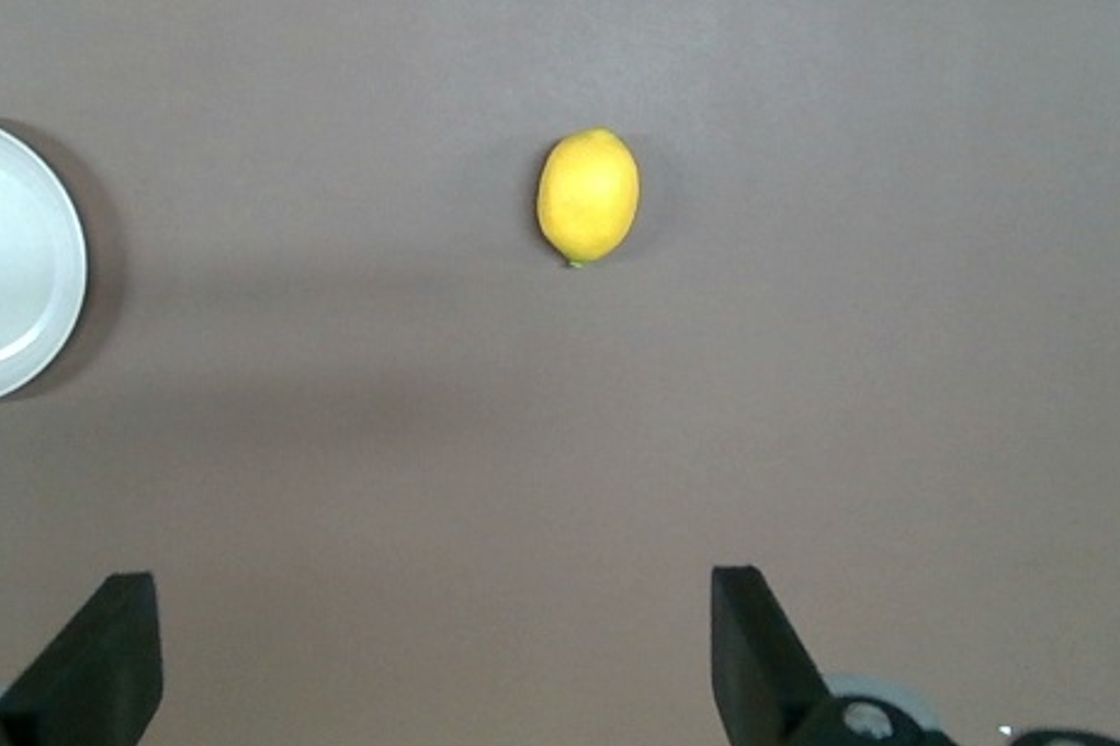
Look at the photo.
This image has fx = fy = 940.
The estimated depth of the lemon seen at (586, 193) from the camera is 58.9 centimeters.
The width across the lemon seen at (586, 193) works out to 6.3 centimeters.
